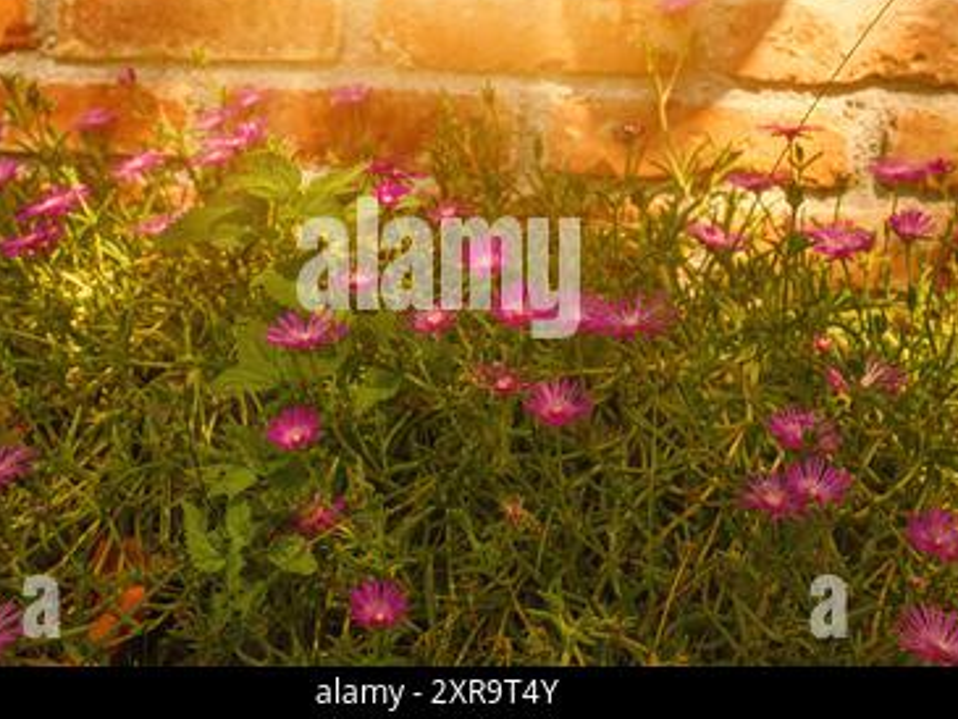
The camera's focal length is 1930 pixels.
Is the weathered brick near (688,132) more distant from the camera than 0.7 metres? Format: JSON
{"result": true}
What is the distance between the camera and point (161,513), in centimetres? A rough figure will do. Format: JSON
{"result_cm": 102}
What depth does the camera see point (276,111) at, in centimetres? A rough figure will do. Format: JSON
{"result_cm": 124}
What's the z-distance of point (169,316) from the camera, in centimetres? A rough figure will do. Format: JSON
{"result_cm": 113}
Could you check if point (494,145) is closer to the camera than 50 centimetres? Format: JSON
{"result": false}
